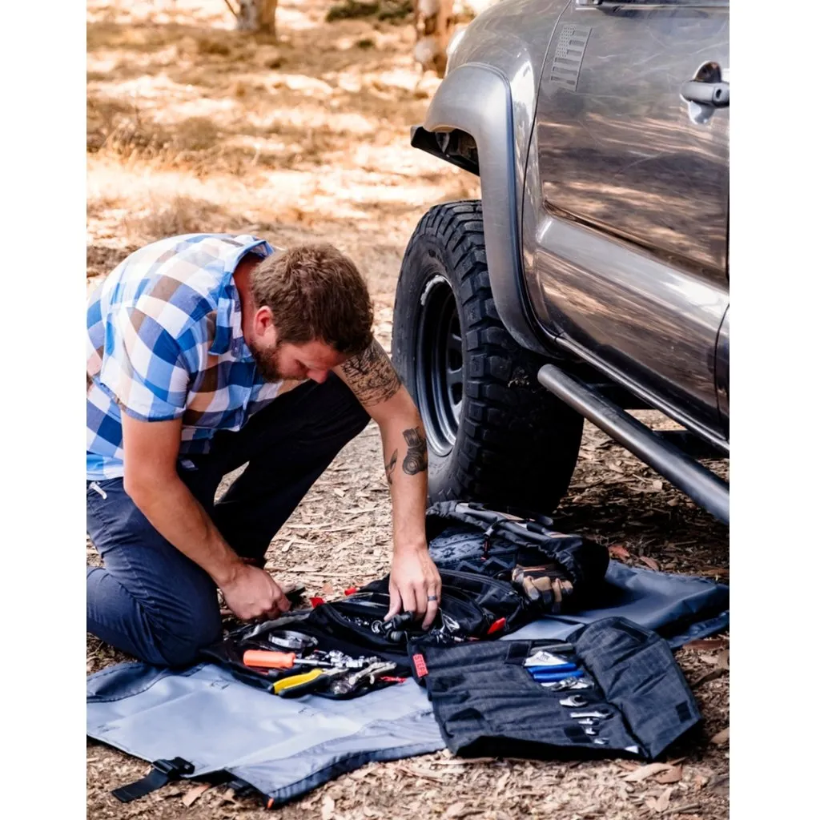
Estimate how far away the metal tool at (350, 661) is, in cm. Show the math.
Edge pixels: (315, 652), (379, 661)
Physical span across the view ~ 16.4 cm
Span in the image = sqrt((379 - 315)**2 + (661 - 652)**2) = 65 px
Focal length ~ 1190 px
Distance from the camera = focal length * physical span / span in the image = 1190 * 16.4 / 65 = 300.2 cm
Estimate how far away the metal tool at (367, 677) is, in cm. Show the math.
Edge pixels: (330, 689), (396, 666)
Physical span across the view ~ 17.0 cm
Span in the image = sqrt((396 - 330)**2 + (689 - 666)**2) = 70 px
Distance from the camera = focal length * physical span / span in the image = 1190 * 17.0 / 70 = 289.0 cm
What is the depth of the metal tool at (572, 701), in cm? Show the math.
Edge pixels: (559, 703), (587, 700)
Physical span across the view ~ 6.7 cm
Span in the image = sqrt((587 - 559)**2 + (703 - 700)**2) = 28 px
Distance from the camera = focal length * physical span / span in the image = 1190 * 6.7 / 28 = 284.8 cm
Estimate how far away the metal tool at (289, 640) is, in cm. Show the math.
Edge pixels: (268, 635), (316, 646)
Physical span across the view ~ 12.7 cm
Span in the image = sqrt((316 - 268)**2 + (646 - 635)**2) = 49 px
Distance from the camera = focal length * physical span / span in the image = 1190 * 12.7 / 49 = 308.4 cm
